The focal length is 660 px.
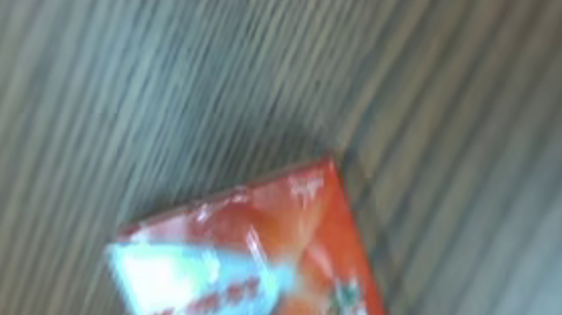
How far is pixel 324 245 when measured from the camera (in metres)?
0.18

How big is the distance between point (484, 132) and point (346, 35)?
51 mm

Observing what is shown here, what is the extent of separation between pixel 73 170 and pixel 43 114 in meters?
0.02

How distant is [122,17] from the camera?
20.2cm

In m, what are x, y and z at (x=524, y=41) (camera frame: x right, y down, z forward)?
(0.070, -0.033, 0.198)

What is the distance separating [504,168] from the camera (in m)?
0.20

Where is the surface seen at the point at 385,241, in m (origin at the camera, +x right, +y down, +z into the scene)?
(0.033, 0.027, 0.209)

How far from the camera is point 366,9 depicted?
19.9cm

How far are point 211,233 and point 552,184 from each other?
0.345ft

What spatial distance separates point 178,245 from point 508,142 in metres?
0.10

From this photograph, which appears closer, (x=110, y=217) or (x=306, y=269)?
(x=306, y=269)

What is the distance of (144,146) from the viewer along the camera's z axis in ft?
0.68

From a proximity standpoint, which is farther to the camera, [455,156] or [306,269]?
[455,156]

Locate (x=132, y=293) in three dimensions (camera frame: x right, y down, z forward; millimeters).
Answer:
(-43, 39, 184)

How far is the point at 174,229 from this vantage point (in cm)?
18.1

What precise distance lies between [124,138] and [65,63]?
0.096ft

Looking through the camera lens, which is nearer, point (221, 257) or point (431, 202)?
point (221, 257)

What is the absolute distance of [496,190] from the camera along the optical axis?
205mm

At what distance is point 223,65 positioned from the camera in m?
0.20

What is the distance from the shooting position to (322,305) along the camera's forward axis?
182 millimetres

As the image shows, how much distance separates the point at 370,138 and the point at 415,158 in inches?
0.59
